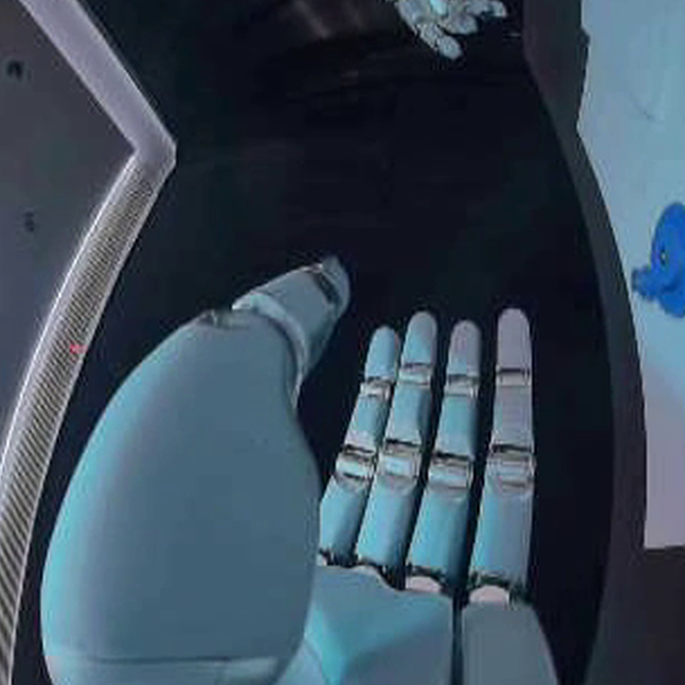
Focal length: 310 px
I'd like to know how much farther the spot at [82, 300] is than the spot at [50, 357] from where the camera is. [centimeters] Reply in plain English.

The depth of the spot at [82, 300] minus the depth of the spot at [50, 357] comes out to 14.1 cm.

